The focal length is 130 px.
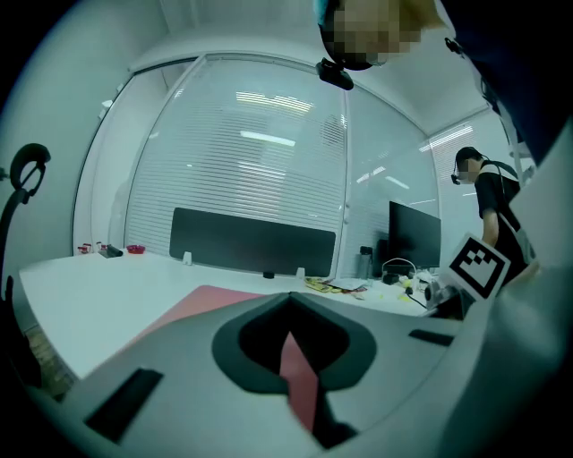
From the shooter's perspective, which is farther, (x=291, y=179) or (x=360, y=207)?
(x=360, y=207)

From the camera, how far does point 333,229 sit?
0.707 metres

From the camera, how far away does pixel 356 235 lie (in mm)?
735

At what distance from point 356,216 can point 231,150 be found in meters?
0.782

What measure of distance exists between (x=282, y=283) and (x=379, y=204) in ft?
2.529

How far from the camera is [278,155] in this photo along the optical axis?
65.8cm

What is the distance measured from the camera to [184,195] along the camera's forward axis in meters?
0.559

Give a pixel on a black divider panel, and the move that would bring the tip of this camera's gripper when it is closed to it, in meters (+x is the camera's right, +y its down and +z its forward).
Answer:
(251,242), offset (-0.171, 0.012, 0.479)

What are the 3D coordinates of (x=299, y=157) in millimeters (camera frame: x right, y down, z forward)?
(65, -383, 680)

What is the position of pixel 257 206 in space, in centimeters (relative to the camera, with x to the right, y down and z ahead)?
(-14.4, -10.7, 63.2)

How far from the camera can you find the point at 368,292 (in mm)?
505

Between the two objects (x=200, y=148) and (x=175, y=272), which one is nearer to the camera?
(x=175, y=272)

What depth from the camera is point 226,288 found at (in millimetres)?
404

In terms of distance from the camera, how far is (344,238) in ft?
2.314

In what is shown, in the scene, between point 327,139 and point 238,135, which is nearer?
point 238,135

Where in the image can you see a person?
[491, 200]

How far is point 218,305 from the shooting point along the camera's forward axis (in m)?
0.298

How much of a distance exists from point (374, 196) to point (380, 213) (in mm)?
117

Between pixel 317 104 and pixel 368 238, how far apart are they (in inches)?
37.87
